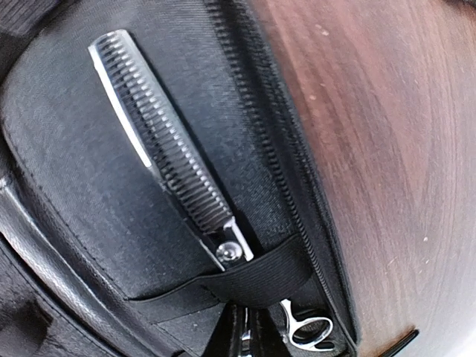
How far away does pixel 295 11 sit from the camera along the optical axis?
0.067 meters

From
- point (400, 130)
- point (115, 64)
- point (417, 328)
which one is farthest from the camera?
point (417, 328)

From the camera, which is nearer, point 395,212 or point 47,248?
point 47,248

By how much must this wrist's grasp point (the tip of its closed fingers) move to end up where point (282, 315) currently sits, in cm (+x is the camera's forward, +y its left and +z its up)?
(1.3, -1.8, -1.0)

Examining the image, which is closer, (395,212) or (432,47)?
(432,47)

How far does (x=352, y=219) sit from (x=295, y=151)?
0.042 meters

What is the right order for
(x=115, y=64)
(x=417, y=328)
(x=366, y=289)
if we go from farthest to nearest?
(x=417, y=328)
(x=366, y=289)
(x=115, y=64)

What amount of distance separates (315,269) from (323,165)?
0.044 m

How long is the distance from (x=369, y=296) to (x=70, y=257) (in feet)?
0.492

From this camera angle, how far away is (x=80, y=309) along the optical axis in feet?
0.281

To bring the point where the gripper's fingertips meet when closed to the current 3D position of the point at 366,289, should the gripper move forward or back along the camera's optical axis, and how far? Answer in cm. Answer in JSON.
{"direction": "forward", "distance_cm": 2.5}

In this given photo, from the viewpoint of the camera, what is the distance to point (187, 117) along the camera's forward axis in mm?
72

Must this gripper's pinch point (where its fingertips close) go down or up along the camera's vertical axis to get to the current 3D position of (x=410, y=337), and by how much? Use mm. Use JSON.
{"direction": "down", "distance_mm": 81}

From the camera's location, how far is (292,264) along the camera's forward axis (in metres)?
0.092

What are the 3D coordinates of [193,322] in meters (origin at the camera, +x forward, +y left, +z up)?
(0.098, 0.022, -0.065)

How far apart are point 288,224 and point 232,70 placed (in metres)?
0.056

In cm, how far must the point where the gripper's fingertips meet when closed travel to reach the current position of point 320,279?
3.5

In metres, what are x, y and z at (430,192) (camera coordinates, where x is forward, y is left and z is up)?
(0.100, -0.092, -0.007)

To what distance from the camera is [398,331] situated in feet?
0.484

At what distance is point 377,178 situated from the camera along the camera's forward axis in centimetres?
9.2

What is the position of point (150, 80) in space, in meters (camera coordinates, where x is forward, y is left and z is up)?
(0.066, 0.026, 0.028)

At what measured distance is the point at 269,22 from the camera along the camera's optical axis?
0.223 feet

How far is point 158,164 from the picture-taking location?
7.4cm

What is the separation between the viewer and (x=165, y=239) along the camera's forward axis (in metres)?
0.082

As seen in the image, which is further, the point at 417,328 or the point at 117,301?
the point at 417,328

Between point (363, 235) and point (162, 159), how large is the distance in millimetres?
89

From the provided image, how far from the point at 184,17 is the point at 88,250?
0.085m
